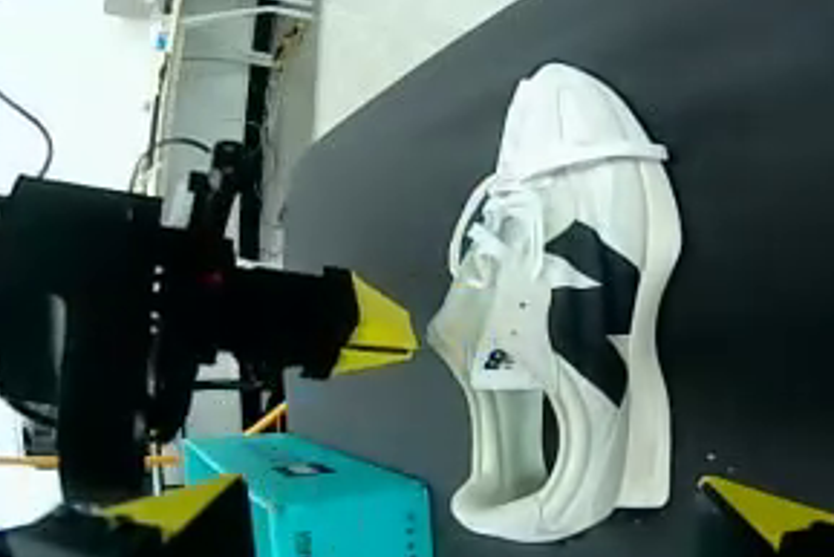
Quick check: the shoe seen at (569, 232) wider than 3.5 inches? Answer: yes
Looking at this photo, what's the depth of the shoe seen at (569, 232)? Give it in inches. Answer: 13.1 inches
